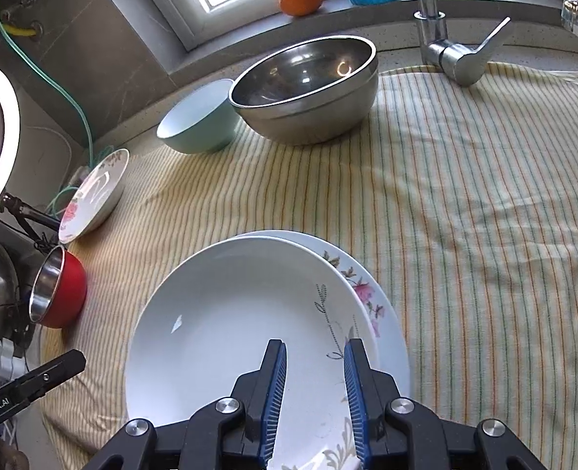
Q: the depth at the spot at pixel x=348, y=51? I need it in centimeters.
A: 26.4cm
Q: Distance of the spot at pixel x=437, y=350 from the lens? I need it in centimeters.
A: 15.4cm
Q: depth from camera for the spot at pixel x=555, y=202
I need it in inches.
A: 6.5in
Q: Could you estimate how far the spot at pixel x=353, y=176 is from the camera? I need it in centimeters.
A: 24.6cm
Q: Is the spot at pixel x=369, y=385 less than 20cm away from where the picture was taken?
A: yes
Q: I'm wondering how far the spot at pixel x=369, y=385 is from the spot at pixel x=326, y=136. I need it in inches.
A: 8.6in
